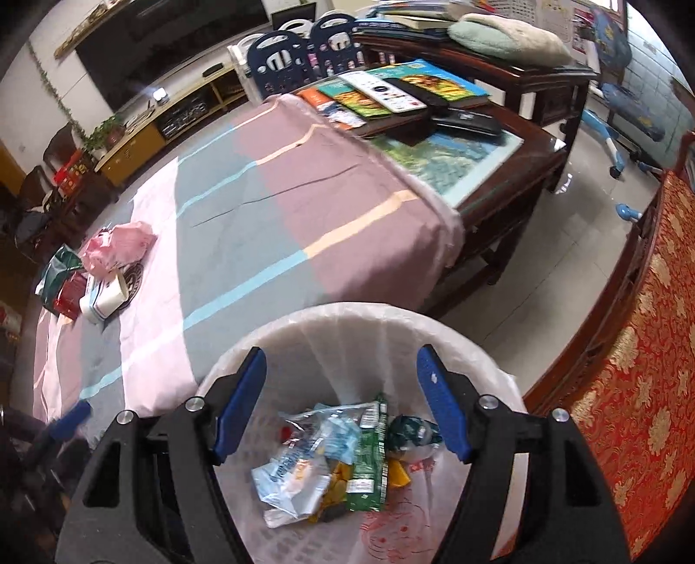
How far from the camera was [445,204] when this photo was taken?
0.241 meters

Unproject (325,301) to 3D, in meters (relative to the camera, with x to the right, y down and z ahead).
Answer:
(-0.016, 0.017, 0.229)

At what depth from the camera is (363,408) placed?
284 millimetres

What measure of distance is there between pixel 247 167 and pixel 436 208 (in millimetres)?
284

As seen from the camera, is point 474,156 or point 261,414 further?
point 474,156

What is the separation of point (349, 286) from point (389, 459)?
0.705 ft

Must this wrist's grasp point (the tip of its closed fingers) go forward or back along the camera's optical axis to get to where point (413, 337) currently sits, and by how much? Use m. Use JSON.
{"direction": "forward", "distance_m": 0.065}

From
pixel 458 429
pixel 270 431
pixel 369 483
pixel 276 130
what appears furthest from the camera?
pixel 276 130

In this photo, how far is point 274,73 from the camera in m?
1.116

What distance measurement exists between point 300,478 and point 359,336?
16.5 centimetres

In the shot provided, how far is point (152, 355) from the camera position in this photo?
0.238 meters

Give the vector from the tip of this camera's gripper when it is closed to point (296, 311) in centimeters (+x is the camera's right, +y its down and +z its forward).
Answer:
(-4.2, -1.1, 9.8)

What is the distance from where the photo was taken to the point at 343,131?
31.7cm

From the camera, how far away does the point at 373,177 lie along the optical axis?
0.280 metres

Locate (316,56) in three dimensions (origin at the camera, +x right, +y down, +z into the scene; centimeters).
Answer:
(-16.1, -129.1, 111.8)

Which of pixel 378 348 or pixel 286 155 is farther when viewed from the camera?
pixel 286 155

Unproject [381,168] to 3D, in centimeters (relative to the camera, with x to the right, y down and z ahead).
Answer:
(4.2, -12.7, 28.0)

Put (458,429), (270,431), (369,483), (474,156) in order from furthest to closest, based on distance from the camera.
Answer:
1. (474,156)
2. (270,431)
3. (369,483)
4. (458,429)

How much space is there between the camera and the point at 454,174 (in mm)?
277

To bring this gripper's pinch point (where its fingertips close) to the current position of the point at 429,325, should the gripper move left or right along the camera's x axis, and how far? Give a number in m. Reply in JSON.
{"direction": "right", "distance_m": 0.062}

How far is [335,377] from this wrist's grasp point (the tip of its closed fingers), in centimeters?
13.9

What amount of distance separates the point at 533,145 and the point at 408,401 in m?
0.393

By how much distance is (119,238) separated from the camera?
27.9 centimetres

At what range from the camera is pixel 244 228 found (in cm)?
29.3

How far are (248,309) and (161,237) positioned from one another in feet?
0.763

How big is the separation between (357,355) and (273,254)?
0.129 m
